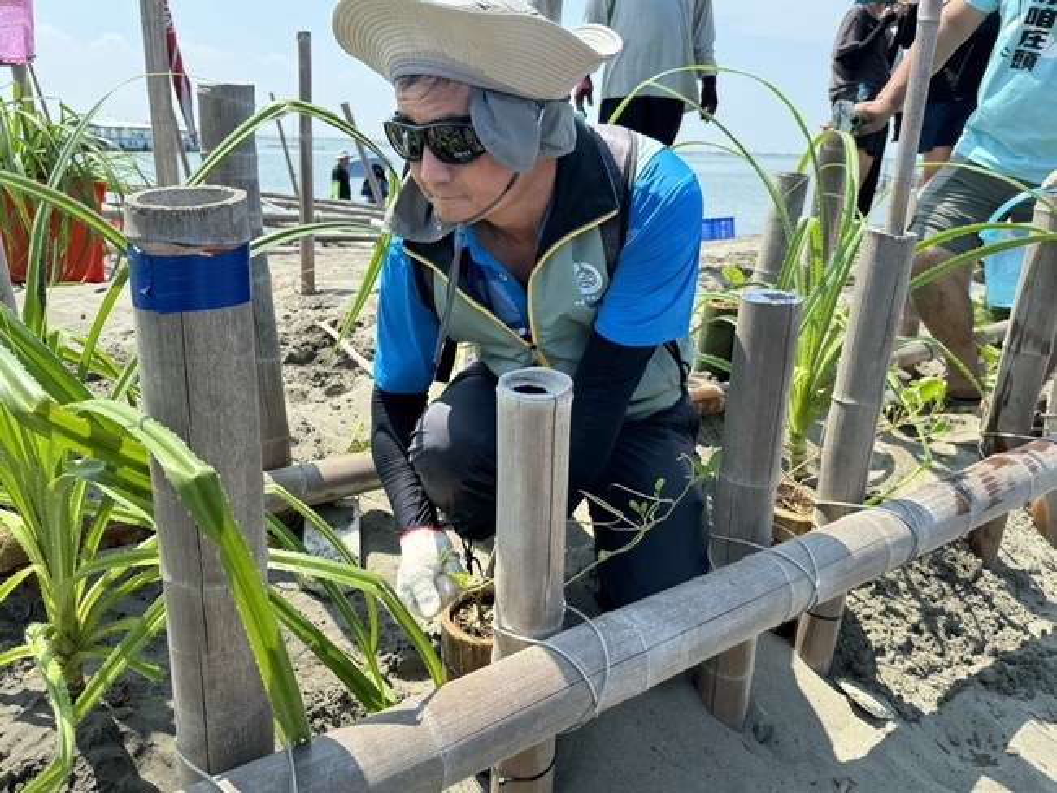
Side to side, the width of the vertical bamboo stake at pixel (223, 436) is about 0.09 meters.
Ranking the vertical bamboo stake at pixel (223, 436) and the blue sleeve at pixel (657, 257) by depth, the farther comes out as the blue sleeve.
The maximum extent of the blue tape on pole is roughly 0.10 meters.
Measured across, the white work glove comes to 0.11 meters.
